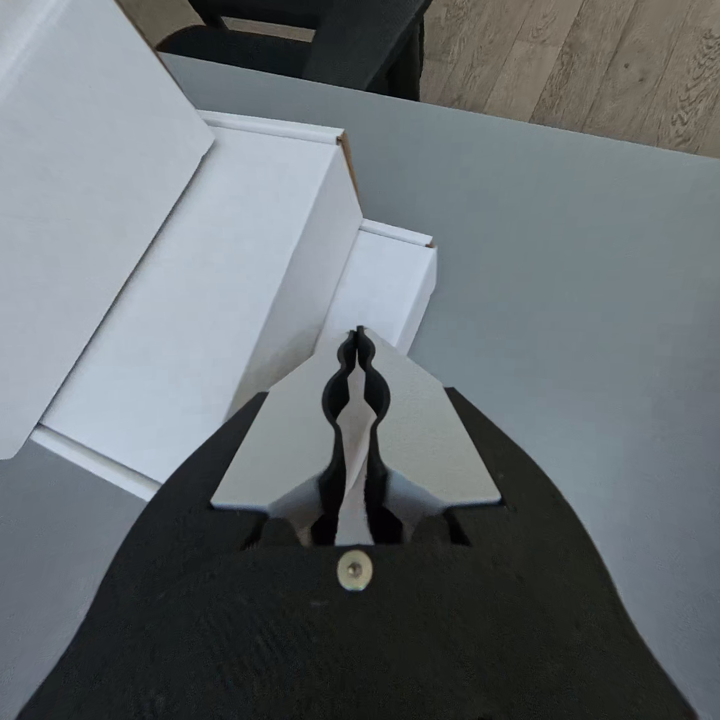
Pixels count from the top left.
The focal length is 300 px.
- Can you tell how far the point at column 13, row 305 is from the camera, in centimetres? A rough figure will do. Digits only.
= 10
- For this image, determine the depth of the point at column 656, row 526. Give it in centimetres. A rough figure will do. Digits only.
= 17
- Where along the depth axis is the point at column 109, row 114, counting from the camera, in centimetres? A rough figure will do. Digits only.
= 10
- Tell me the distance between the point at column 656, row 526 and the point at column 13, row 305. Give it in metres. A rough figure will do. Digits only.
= 0.31
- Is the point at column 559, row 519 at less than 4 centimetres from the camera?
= No.
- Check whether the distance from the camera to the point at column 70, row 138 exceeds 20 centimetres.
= No.
